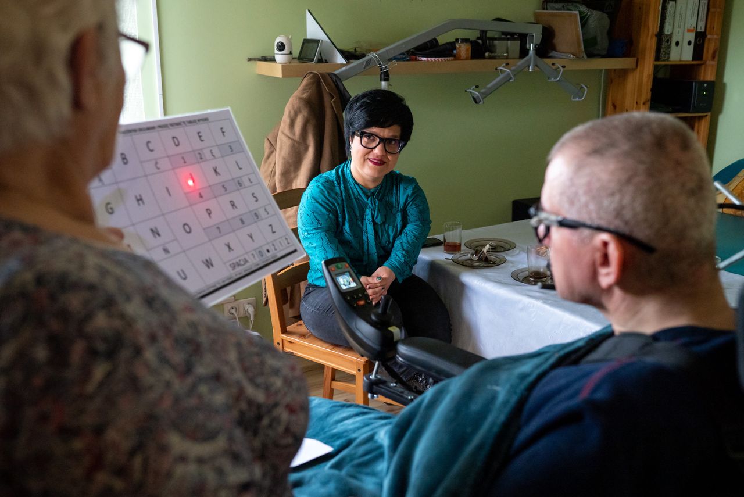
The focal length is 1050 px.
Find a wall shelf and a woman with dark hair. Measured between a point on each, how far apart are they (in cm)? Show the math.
Wall shelf: pixel (440, 66), depth ≈ 422.3 cm
Woman with dark hair: pixel (371, 221), depth ≈ 366.0 cm
Difference across the image ≈ 69.2 cm
Depth difference = 422.3 − 366.0 = 56.3 cm
Straight-line distance = √(difference across the image² + depth difference²) = √(69.2² + 56.3²) = 89.2 cm
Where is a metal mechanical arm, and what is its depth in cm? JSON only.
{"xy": [478, 26], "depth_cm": 391.7}
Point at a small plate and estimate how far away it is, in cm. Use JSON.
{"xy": [478, 263], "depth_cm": 347.1}
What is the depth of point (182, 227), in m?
2.324
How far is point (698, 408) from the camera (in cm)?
205.6
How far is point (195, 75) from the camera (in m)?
4.022
